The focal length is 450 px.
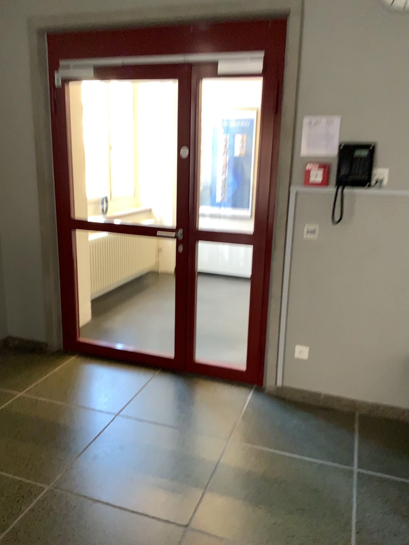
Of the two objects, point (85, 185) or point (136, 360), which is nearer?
point (136, 360)

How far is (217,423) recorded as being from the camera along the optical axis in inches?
109

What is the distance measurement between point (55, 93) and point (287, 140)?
171 cm

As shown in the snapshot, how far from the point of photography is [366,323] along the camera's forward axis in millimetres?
2836

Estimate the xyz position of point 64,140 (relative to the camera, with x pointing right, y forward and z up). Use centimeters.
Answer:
(-104, 338, 94)

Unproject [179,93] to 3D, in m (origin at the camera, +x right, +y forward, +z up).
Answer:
(-0.16, 2.94, 1.12)

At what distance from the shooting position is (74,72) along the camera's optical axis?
3156mm

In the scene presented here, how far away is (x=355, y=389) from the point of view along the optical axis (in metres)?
2.95

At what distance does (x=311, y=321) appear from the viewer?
2.95 meters

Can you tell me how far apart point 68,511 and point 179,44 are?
267 centimetres

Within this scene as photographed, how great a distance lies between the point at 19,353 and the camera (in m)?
3.71

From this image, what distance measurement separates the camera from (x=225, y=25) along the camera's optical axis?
276 centimetres

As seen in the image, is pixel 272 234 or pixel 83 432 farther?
pixel 272 234

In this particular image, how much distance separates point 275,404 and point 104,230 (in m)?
1.70

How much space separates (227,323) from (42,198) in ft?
6.44

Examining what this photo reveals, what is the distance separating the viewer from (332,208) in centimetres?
275

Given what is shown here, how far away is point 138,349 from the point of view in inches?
141

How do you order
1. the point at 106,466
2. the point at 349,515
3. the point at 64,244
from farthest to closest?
1. the point at 64,244
2. the point at 106,466
3. the point at 349,515

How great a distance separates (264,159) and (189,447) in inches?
69.9

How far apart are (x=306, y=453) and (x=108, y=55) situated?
9.05 ft

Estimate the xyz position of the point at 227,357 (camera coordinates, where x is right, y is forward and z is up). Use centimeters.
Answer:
(19, 361, -73)

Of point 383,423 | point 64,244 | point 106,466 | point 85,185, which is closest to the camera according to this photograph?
point 106,466

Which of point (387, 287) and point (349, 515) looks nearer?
point (349, 515)
